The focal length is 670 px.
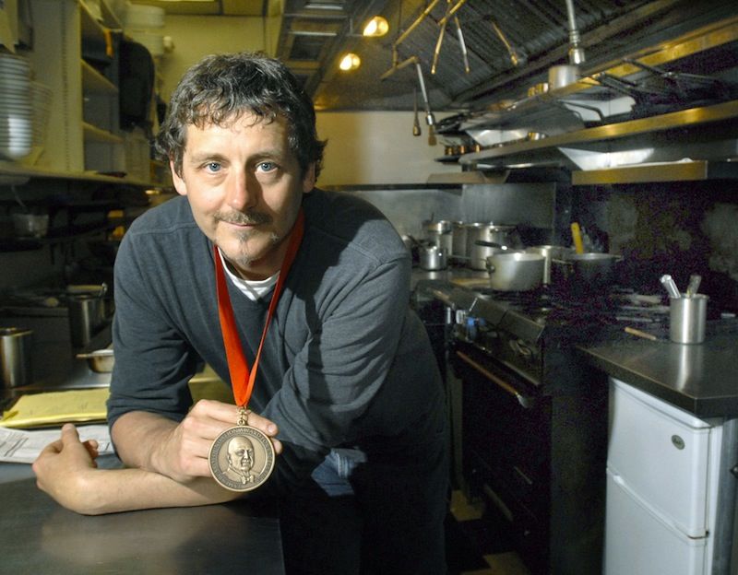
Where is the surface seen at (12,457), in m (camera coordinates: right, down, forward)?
(-0.70, 0.33, 1.32)

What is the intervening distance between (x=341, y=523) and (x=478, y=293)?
1.76 meters

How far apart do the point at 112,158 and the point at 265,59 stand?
9.81 feet

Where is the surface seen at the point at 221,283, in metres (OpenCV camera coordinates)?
(-0.29, -0.01, 1.32)

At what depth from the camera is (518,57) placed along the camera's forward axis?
362 centimetres

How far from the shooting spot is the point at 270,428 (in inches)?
43.0

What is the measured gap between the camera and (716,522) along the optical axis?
1657mm

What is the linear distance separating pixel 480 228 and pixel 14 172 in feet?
9.20

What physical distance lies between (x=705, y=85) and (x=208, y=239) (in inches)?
73.6

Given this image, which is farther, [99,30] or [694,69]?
[99,30]

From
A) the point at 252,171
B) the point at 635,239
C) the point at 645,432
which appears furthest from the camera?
the point at 635,239

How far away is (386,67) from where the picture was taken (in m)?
4.65

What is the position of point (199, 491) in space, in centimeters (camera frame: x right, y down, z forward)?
(-28, 34, 112)

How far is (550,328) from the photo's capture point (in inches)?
88.6

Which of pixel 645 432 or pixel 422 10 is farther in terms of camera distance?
pixel 422 10

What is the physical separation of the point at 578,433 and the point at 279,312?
140cm

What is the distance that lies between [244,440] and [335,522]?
0.48 m

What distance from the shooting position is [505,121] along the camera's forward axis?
4020mm

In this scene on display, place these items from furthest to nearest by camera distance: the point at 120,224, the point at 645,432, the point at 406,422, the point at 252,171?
the point at 120,224 > the point at 645,432 > the point at 406,422 > the point at 252,171

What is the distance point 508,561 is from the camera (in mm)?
2775

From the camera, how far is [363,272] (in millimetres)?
1230

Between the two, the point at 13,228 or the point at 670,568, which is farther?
the point at 13,228

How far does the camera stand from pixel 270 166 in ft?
4.00
